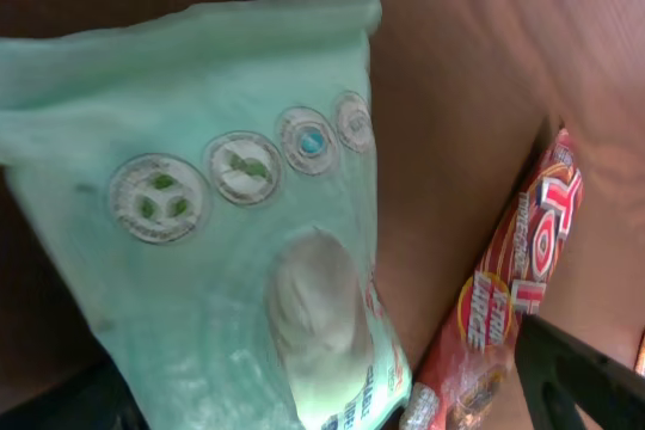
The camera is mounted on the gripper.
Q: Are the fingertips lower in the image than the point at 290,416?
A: No.
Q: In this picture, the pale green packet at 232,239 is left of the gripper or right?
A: Left, I think.
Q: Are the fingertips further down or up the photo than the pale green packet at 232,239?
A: The fingertips are further down in the photo.
